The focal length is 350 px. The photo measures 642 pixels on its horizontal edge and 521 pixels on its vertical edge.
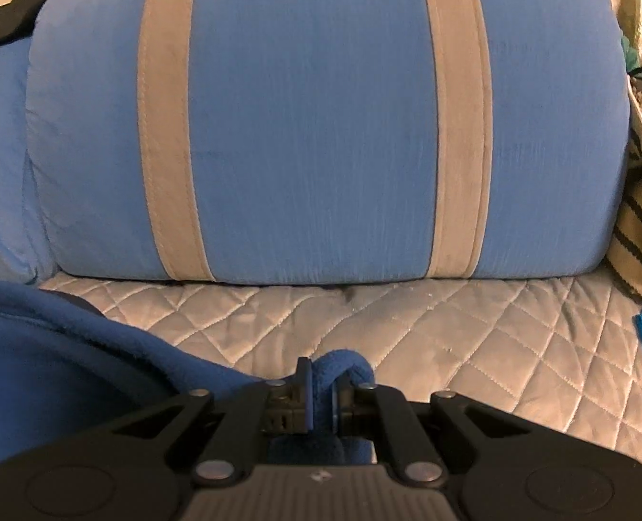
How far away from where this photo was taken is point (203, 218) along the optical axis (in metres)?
0.257

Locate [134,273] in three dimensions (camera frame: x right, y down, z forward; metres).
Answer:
(-0.167, 0.010, 0.291)

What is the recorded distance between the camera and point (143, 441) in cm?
5.9

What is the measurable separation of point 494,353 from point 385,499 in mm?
201

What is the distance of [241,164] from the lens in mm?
239

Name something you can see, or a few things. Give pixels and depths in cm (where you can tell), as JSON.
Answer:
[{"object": "dark blue fleece garment", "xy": [32, 369]}, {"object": "grey quilted bedspread", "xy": [440, 337], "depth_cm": 22.6}]

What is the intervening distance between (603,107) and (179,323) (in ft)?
1.280

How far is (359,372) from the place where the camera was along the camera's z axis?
127 millimetres

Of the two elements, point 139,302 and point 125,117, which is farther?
point 139,302

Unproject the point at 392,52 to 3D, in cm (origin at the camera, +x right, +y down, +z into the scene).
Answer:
(4.7, -13.9, 20.8)

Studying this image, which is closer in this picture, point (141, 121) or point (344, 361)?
point (344, 361)

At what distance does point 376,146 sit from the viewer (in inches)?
9.13

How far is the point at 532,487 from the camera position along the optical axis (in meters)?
0.044

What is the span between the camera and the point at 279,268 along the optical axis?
0.906 ft

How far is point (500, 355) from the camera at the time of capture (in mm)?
215

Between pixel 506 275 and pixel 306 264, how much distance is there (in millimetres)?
170

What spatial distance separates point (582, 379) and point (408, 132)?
0.218 m

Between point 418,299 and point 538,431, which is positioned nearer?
point 538,431
